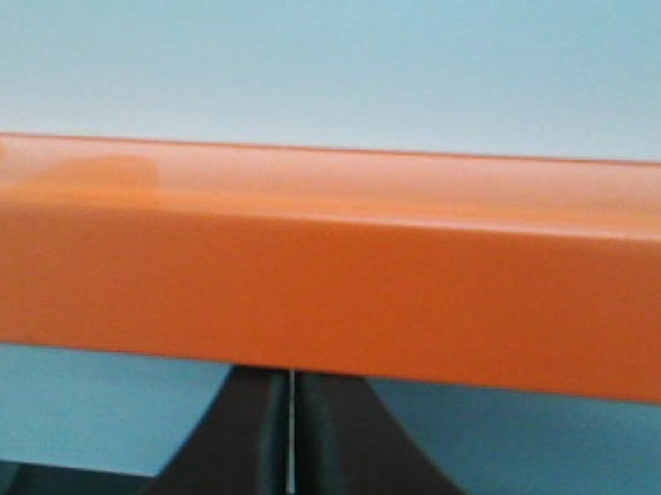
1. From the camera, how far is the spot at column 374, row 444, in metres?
0.088 metres, roughly.
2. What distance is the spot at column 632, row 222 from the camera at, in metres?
The spot at column 632, row 222 sits about 0.098 metres away.
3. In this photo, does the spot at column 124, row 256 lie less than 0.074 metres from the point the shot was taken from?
No.
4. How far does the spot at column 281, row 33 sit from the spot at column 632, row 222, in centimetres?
That's roughly 5.2 centimetres.
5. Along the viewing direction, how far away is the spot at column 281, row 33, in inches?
The camera is 4.6 inches from the spot at column 281, row 33.
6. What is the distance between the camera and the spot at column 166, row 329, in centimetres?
Its depth is about 10.7 centimetres.
